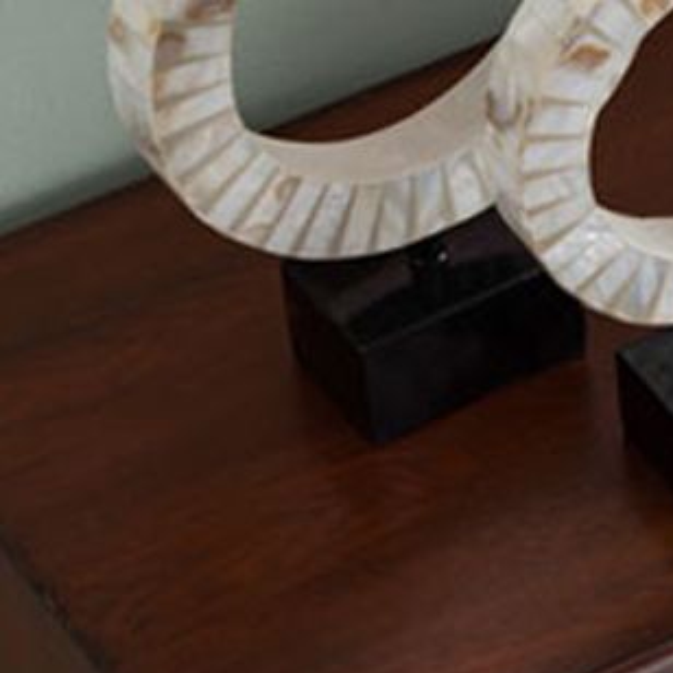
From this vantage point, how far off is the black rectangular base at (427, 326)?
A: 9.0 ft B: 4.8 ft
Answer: A
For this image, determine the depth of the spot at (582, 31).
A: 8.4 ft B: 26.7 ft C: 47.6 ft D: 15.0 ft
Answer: A
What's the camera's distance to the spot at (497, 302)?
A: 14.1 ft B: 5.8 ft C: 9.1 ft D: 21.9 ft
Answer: C
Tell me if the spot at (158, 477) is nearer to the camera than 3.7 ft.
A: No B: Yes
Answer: A
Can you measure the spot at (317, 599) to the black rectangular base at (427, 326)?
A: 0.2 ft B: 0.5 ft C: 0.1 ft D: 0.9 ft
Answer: B
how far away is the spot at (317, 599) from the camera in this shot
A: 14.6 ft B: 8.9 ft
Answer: B
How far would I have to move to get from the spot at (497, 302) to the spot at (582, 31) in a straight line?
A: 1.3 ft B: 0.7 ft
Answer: B
